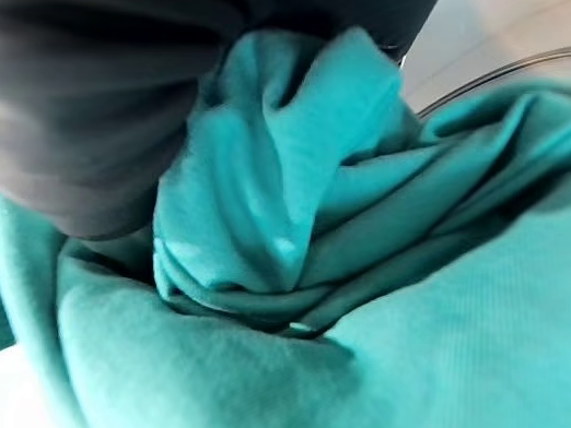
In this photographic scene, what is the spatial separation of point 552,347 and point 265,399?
62 mm

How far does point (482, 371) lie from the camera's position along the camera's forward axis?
0.246 feet

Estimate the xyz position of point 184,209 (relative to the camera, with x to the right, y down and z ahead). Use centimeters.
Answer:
(-2.3, -0.1, 7.6)

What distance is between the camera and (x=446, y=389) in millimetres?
77

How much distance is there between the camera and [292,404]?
7.3cm

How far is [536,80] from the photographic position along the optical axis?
0.310 feet

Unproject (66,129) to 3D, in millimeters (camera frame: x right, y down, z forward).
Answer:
(-49, -19, 75)

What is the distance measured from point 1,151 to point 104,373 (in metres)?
0.059

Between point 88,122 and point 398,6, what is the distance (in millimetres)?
72

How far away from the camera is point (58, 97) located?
7.0cm

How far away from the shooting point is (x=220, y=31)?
0.063m

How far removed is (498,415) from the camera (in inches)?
2.90

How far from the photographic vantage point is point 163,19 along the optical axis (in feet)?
0.206
